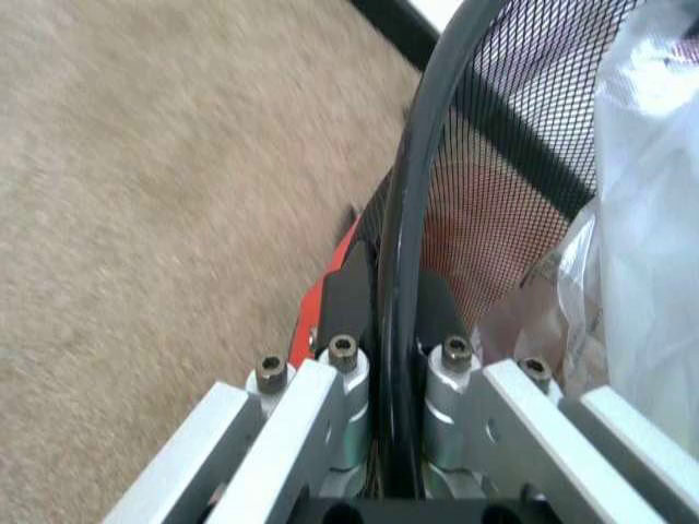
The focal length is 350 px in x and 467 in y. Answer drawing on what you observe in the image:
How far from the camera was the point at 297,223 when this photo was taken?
36.6cm

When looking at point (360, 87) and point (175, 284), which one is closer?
point (175, 284)

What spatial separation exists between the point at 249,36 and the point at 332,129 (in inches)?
4.62

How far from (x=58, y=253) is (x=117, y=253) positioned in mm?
43

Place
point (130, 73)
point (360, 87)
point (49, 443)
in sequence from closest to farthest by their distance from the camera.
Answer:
point (49, 443) → point (130, 73) → point (360, 87)

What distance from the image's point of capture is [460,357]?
0.087 meters

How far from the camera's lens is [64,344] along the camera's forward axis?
0.284 metres

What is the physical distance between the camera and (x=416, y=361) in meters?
0.095

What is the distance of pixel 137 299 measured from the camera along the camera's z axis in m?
0.308

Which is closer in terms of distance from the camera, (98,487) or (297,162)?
(98,487)

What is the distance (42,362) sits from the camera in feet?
0.910

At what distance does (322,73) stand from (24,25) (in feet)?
0.904

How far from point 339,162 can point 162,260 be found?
0.194 meters

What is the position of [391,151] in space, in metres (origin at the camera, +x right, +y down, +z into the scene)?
(0.054, -0.102, 0.426)

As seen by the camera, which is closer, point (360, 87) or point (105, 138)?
point (105, 138)

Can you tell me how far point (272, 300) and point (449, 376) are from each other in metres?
0.276

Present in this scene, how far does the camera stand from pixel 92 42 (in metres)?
0.331

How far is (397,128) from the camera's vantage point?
43.3cm

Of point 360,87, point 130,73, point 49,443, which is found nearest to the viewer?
point 49,443

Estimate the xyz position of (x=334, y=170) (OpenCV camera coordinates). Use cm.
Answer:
(-1.3, -7.7, 39.0)

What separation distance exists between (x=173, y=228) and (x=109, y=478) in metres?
0.163

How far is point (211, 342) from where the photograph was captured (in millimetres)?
321

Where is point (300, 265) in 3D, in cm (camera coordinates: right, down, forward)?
(-4.6, 0.2, 35.9)
